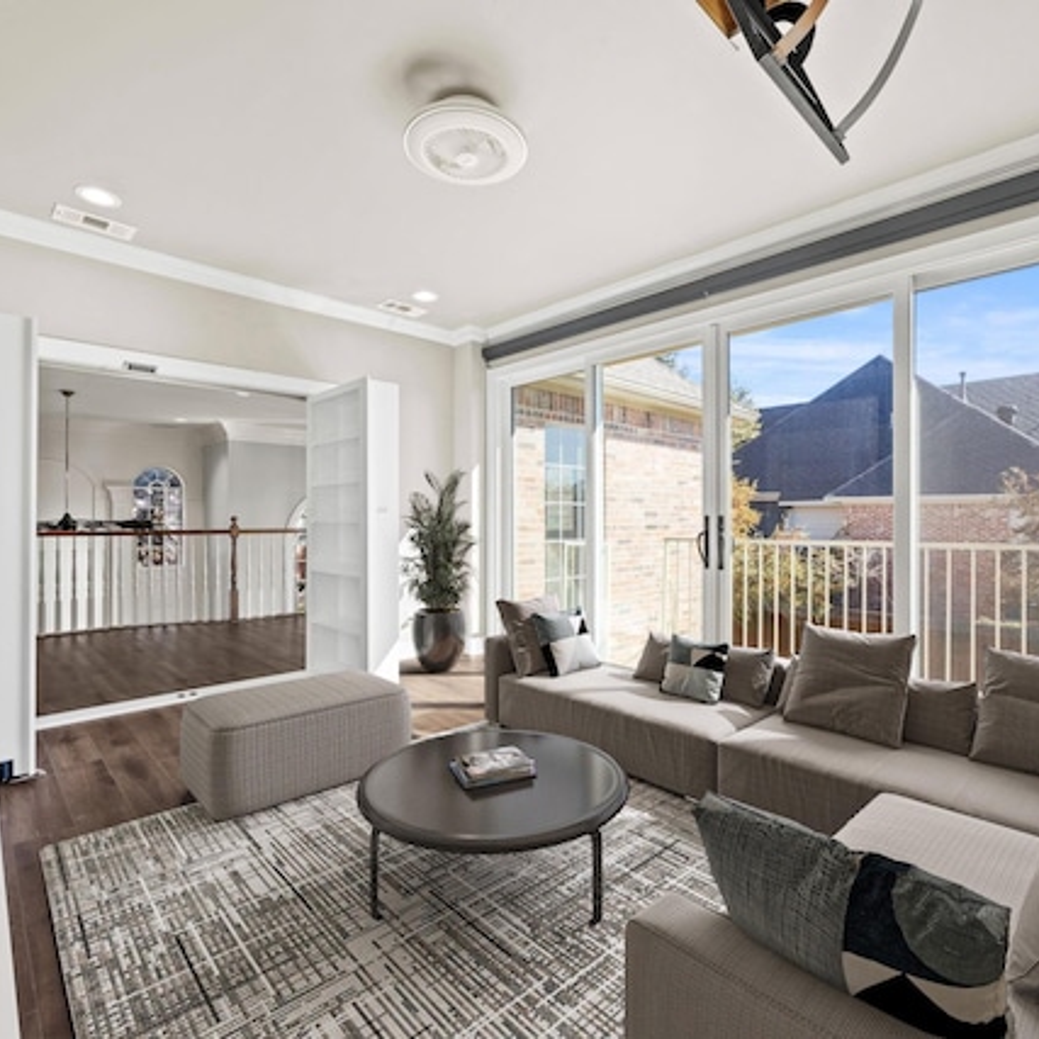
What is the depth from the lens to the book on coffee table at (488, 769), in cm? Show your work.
Opposite edges: (453, 774), (534, 760)
Physical size parallel to the image plane ≈ 27.6 cm
Apparent size = √((534 − 453)² + (774 − 760)²) = 82 px
Focal length ≈ 680 px
Distance from the camera = focal length × physical size / apparent size = 680 × 27.6 / 82 = 228.9 cm
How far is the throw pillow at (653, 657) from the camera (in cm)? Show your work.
Opposite edges: (657, 633), (646, 682)
Physical size parallel to the image plane ≈ 26.2 cm
Apparent size = √((657 − 646)² + (682 − 633)²) = 50 px
Distance from the camera = focal length × physical size / apparent size = 680 × 26.2 / 50 = 356.3 cm
